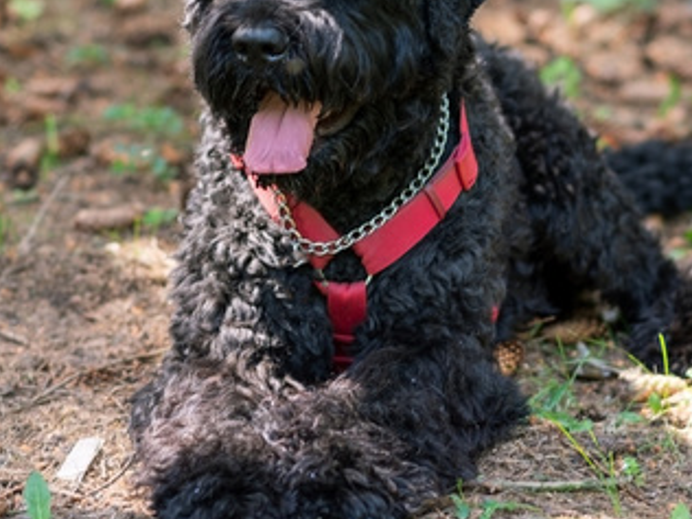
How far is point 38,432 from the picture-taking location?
4191 mm

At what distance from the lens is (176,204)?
5503mm

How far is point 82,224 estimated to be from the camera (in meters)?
5.29

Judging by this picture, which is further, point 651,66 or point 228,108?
point 651,66

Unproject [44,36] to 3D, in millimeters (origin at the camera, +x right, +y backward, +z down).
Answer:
(-1444, -6850, -1073)

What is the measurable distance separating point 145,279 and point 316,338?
1173 millimetres

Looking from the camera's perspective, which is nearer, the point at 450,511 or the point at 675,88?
the point at 450,511

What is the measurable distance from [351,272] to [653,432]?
0.99 m

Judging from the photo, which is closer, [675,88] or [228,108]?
[228,108]

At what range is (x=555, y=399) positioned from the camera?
4309mm

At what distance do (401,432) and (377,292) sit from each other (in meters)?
0.43

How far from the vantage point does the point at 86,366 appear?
4.53m

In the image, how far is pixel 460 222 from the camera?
4092 mm

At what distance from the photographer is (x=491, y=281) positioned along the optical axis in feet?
13.8

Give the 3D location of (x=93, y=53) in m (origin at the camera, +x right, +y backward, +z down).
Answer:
(-1.17, -6.62, -0.96)

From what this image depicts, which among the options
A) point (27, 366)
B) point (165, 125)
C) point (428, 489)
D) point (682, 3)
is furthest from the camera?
point (682, 3)

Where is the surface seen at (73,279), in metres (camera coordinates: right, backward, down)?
(-0.95, -5.02, 0.07)

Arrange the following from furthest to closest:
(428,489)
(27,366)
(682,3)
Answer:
(682,3) > (27,366) > (428,489)

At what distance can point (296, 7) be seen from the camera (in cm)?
360

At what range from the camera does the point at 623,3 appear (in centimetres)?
714

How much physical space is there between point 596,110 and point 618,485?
2.75 m

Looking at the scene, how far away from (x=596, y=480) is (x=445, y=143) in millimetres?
1036

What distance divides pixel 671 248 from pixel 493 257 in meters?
1.41
